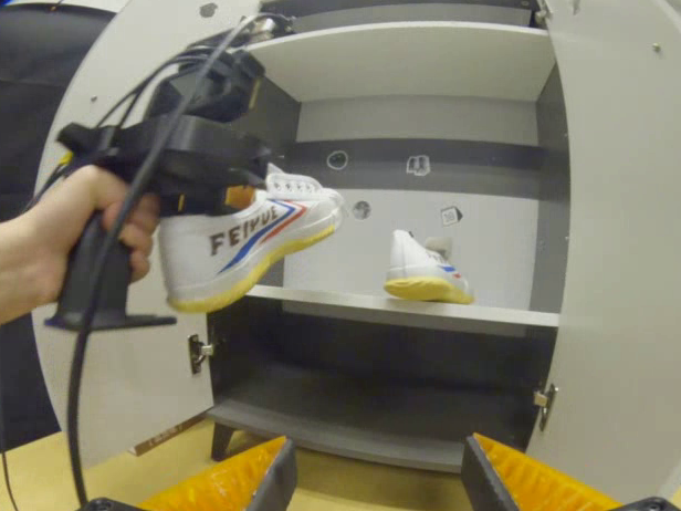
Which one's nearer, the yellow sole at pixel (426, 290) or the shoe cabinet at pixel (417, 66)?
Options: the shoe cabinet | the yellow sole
the yellow sole
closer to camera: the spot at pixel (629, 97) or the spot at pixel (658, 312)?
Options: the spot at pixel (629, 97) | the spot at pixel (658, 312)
the spot at pixel (658, 312)
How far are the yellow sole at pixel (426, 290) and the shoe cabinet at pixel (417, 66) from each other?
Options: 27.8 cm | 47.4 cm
47.4 cm
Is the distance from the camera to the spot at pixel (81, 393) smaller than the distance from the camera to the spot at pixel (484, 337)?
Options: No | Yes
Yes
